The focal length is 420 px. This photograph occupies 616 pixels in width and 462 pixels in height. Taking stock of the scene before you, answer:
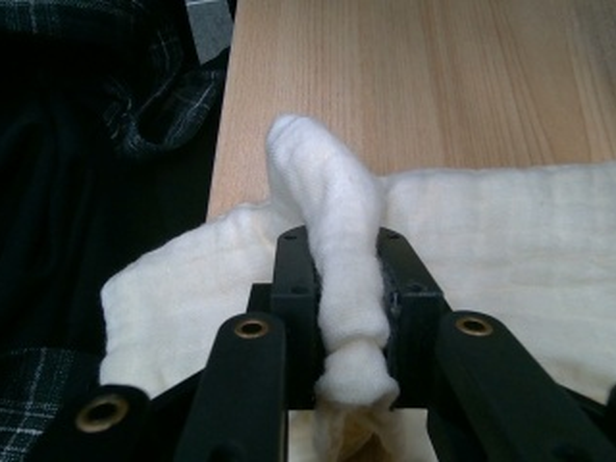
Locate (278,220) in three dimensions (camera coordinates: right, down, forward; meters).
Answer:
(-0.008, -0.003, 0.115)

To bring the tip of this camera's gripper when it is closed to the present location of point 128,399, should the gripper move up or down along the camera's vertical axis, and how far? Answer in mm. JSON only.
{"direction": "down", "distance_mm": 17}

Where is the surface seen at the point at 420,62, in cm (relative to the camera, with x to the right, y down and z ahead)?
(4.3, -6.4, 15.9)

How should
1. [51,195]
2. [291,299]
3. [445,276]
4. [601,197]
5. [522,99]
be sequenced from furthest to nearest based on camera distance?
[51,195] → [522,99] → [601,197] → [445,276] → [291,299]

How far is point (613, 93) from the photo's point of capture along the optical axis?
14.0 cm

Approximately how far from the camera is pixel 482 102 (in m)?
0.147

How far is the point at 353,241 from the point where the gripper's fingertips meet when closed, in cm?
2.6

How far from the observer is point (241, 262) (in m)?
0.113

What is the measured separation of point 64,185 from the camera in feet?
0.623

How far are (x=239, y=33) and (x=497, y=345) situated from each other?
6.68 inches

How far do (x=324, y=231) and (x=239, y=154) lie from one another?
7.6cm

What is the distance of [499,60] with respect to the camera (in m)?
0.154

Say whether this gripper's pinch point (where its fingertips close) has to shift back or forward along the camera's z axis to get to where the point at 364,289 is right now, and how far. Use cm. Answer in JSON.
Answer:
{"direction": "back", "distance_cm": 3.3}

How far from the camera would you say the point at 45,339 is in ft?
0.591

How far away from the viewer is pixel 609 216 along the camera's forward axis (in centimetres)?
12.1

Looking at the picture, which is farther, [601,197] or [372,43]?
[372,43]

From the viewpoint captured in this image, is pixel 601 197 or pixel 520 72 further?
pixel 520 72

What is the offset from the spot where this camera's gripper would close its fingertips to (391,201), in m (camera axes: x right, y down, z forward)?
(0.015, -0.015, 0.002)

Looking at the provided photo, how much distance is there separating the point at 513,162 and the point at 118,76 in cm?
22.3

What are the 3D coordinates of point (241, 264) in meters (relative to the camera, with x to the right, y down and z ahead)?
(-0.018, 0.009, 0.113)

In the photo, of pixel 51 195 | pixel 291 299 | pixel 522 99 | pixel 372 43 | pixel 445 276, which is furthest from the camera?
pixel 51 195

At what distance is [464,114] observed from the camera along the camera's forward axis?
146 millimetres

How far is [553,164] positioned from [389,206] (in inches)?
2.35

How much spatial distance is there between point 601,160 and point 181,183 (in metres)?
0.172

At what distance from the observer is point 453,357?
6.1 cm

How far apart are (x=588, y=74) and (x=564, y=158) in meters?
0.038

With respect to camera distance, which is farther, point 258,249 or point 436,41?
point 436,41
